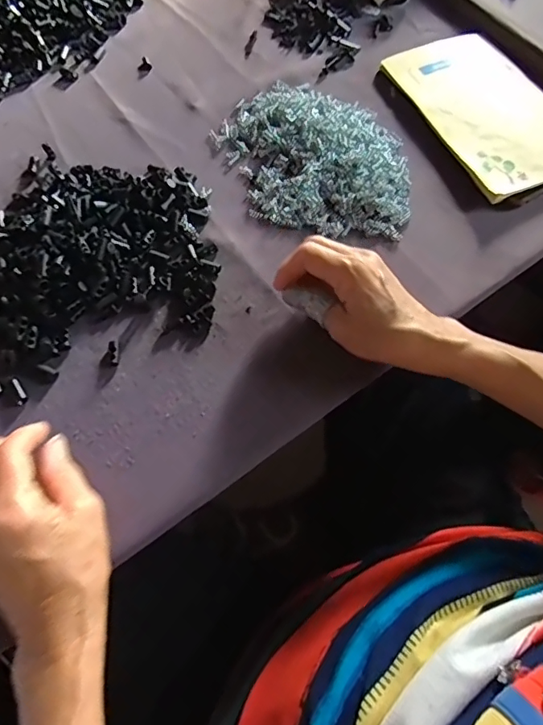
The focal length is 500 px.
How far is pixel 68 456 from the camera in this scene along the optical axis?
344 mm

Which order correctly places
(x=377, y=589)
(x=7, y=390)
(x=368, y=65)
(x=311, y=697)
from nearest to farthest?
(x=311, y=697), (x=377, y=589), (x=7, y=390), (x=368, y=65)

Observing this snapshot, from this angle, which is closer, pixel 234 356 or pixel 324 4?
pixel 234 356

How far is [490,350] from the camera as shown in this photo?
0.334m

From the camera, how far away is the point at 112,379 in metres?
0.391

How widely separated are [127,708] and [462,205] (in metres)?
0.489

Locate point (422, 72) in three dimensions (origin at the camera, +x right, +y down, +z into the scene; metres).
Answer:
(0.160, -0.306, 0.491)

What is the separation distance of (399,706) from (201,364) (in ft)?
0.787

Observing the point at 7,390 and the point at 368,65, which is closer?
the point at 7,390

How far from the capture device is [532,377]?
326 mm

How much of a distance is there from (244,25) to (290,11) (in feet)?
0.183

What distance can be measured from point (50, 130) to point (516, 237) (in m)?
0.455

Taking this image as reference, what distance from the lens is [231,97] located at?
499mm

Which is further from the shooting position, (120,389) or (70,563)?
(120,389)

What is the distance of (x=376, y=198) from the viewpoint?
430mm

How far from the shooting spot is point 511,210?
1.426ft

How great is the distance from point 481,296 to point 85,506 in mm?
335

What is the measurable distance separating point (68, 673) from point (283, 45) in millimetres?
578

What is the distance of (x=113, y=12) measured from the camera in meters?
0.545

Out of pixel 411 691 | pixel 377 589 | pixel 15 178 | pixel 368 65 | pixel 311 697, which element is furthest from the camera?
pixel 368 65

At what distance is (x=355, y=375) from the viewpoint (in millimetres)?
377

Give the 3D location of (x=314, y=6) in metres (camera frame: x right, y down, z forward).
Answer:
(0.051, -0.411, 0.534)

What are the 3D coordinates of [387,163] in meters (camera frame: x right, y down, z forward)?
(0.108, -0.186, 0.443)
